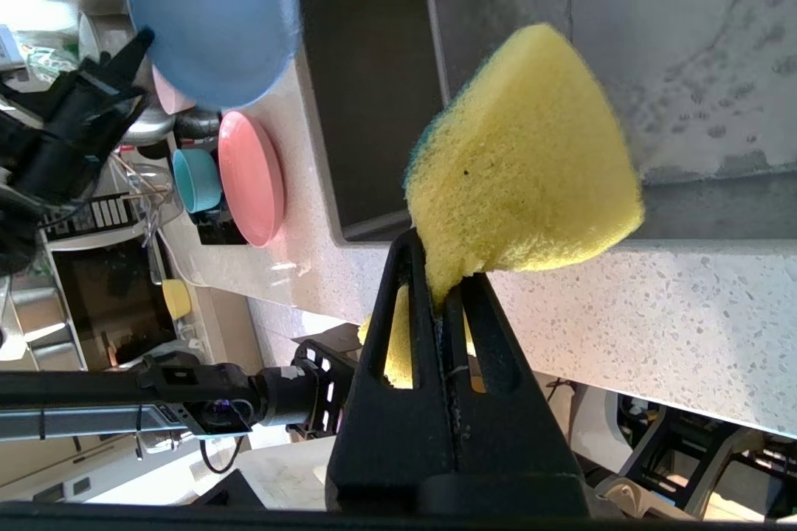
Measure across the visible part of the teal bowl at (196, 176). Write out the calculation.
Real span: about 10.9 cm
Edges: (190, 149), (205, 210)
Apparent span = sqrt((205 - 190)^2 + (210 - 149)^2) = 63 px
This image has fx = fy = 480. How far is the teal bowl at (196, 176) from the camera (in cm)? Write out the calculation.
Distance from the camera = focal length * real span / apparent span = 480 * 10.9 / 63 = 83.0 cm
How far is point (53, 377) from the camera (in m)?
0.52
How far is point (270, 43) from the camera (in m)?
0.48
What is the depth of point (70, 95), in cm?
45.1
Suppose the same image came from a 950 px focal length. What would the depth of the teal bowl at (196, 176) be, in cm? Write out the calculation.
Distance from the camera = focal length * real span / apparent span = 950 * 10.9 / 63 = 164.4 cm
